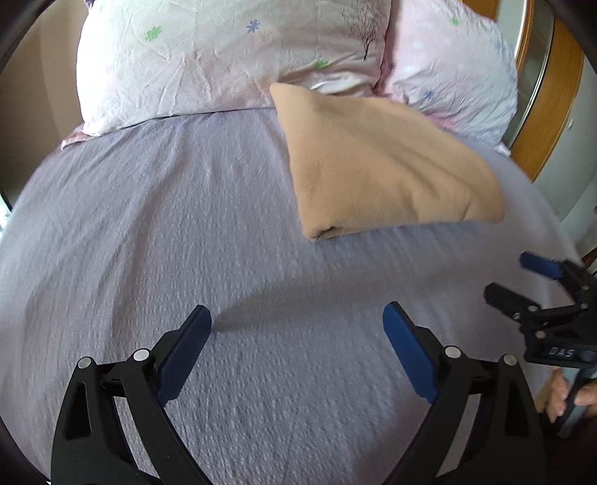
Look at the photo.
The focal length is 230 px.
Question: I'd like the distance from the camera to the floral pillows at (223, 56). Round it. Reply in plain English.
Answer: About 24 cm from the camera.

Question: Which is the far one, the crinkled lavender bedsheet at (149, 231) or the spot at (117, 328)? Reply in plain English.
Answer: Farther: the crinkled lavender bedsheet at (149, 231)

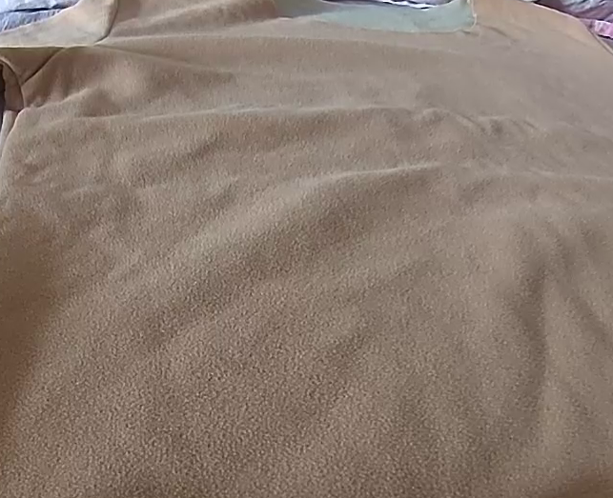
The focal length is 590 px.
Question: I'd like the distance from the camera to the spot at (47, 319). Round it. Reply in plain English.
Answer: About 12 cm from the camera.

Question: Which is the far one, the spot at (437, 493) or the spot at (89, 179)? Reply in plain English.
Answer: Farther: the spot at (89, 179)

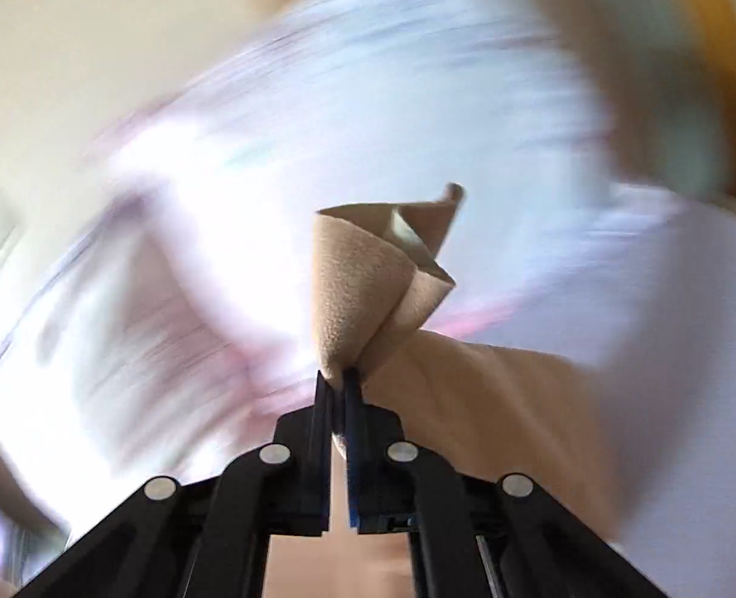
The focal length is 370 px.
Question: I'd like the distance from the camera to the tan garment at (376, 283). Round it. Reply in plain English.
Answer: About 11 cm from the camera.

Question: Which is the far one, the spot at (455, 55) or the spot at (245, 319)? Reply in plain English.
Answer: Farther: the spot at (245, 319)

